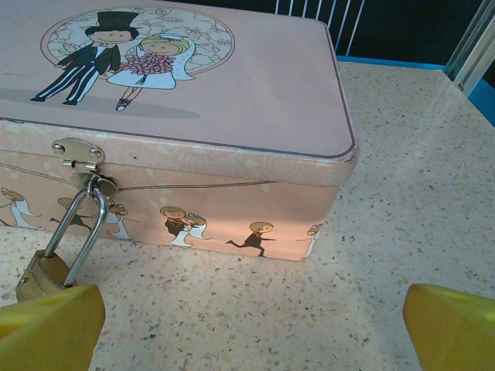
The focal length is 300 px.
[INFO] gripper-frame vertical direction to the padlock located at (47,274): down
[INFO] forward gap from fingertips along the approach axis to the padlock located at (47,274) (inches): 1.7
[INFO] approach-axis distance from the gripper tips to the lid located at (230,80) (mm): 106
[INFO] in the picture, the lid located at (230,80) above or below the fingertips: above
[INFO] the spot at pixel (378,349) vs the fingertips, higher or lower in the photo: lower
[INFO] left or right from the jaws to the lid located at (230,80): left
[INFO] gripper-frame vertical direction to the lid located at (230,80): up
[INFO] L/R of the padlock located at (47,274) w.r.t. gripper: left
